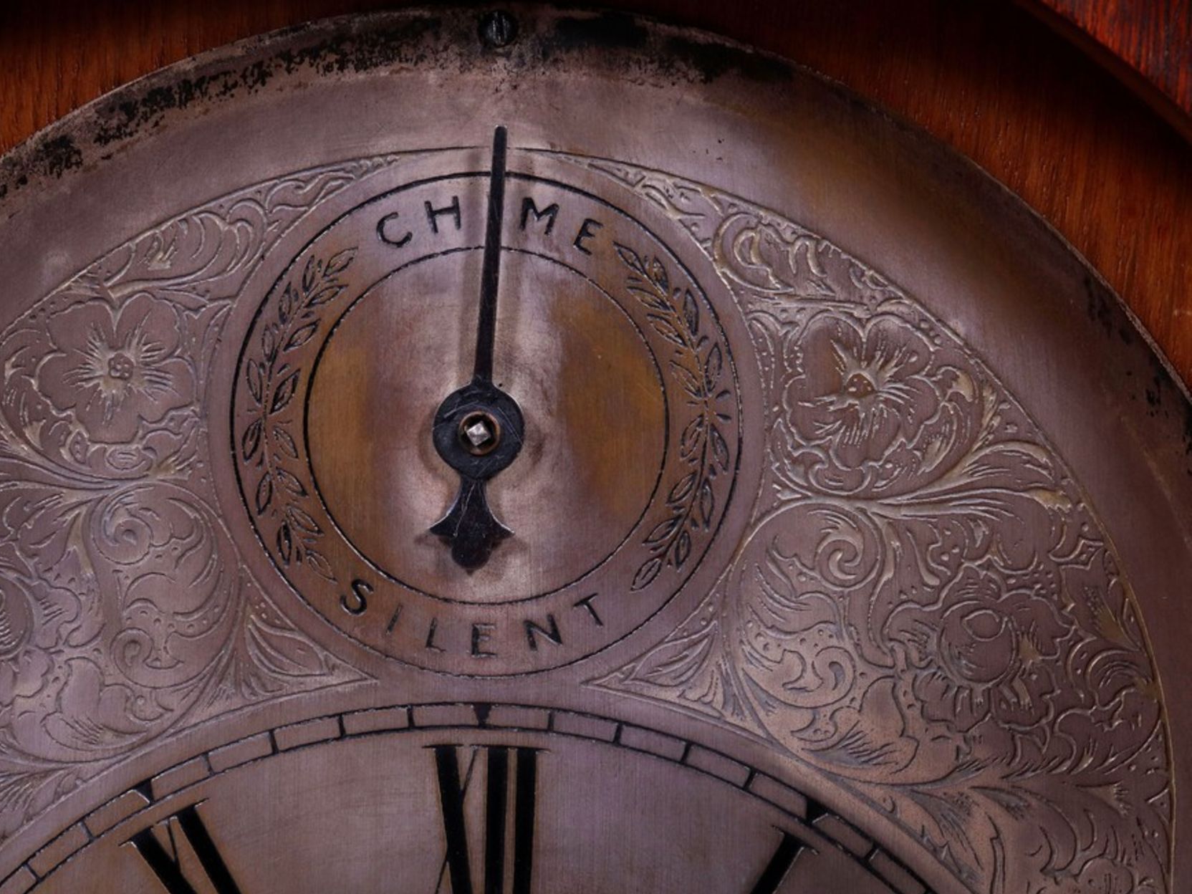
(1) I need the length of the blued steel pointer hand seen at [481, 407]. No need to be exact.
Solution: 4cm.
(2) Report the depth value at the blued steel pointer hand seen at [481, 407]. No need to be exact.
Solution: 23cm.
